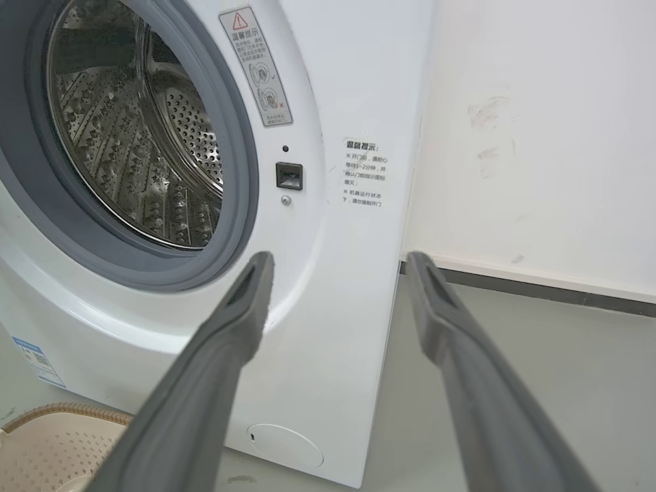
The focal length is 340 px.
Input: What's the range from the camera to the white wall located at column 568, row 136 in centimeters? A rough figure will do.
Output: Measured from the camera, the white wall located at column 568, row 136 is 70cm away.
Input: Quick one: depth of the dark skirting strip located at column 535, row 289 in centimeters? A rough figure will do.
Output: The camera sees the dark skirting strip located at column 535, row 289 at a depth of 89cm.
Input: Okay, the surface at column 395, row 160 versus the surface at column 629, row 349: which one's closer to the camera?
Output: Of the surface at column 629, row 349 and the surface at column 395, row 160, the one nearer the lens is the surface at column 395, row 160.
Input: The surface at column 261, row 149 and the white wall located at column 568, row 136: distance in centimeters? A rough figure will do.
Output: The segment joining the surface at column 261, row 149 and the white wall located at column 568, row 136 has a length of 73cm.
Input: What distance separates the surface at column 261, row 149 from the camera in centimeters? A rough figure will do.
Output: The z-distance from the camera to the surface at column 261, row 149 is 28cm.
Input: How far does the camera sit from the surface at column 5, row 468 in centimeters? A rough figure will do.
Output: The depth at the surface at column 5, row 468 is 42cm.
Input: Find the depth of the surface at column 249, row 33. Measure in centimeters. A rough figure will do.
Output: The depth at the surface at column 249, row 33 is 24cm.
Input: distance from camera to the surface at column 374, row 355 in centimeters? A rough figure will do.
Output: The camera is separated from the surface at column 374, row 355 by 33cm.
